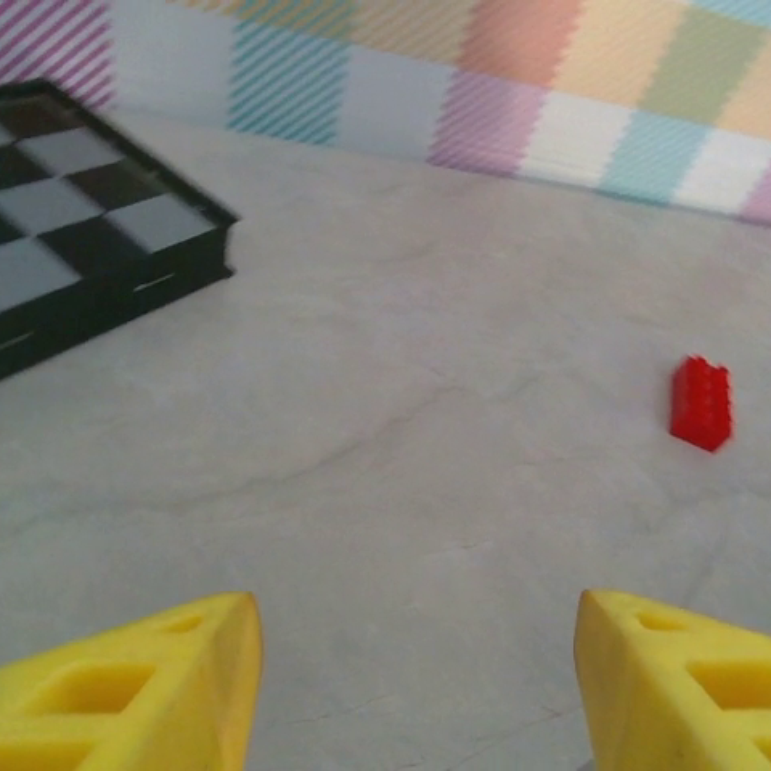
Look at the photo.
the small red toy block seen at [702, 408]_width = 3cm
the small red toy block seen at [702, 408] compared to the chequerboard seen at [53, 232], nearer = The chequerboard
